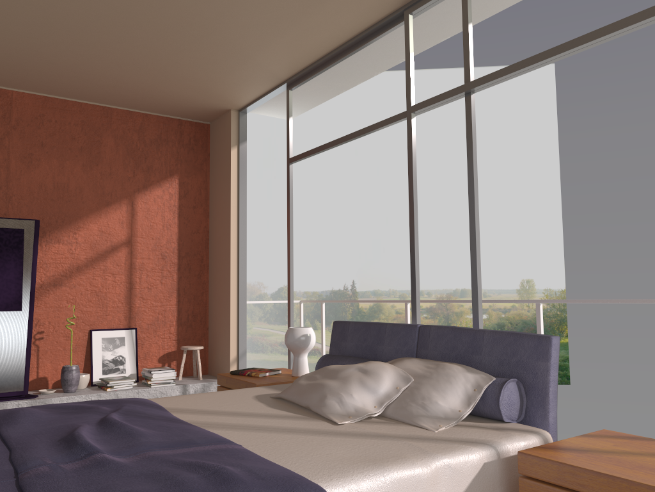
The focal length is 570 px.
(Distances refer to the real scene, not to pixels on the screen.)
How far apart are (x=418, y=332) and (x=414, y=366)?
39 cm

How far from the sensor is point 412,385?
104 inches

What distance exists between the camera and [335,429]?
2365mm

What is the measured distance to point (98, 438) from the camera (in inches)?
83.2

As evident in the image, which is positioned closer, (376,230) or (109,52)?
(109,52)

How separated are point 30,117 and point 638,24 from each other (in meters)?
5.24

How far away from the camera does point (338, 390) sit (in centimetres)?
268

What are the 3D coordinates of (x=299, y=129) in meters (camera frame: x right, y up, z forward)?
(-1.15, 4.84, 23.53)

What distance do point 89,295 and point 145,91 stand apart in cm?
212

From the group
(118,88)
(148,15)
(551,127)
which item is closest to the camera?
(148,15)

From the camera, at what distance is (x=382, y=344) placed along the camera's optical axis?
11.1ft

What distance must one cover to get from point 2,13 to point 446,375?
3.92 metres

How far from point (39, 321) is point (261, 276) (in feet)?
58.0

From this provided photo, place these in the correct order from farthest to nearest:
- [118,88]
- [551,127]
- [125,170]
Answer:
[551,127] → [125,170] → [118,88]

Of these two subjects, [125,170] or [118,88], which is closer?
[118,88]

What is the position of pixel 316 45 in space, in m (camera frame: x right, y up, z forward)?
(-0.09, 1.63, 4.61)

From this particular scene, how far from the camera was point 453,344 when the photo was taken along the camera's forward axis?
2.93 metres

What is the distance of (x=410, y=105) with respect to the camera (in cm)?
392

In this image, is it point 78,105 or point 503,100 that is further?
point 503,100

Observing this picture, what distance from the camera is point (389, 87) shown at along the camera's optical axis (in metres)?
23.3

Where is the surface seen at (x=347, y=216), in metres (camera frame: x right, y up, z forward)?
(0.82, 1.18, 23.03)

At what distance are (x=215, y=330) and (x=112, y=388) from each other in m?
1.28

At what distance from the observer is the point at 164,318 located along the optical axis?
6.14 meters
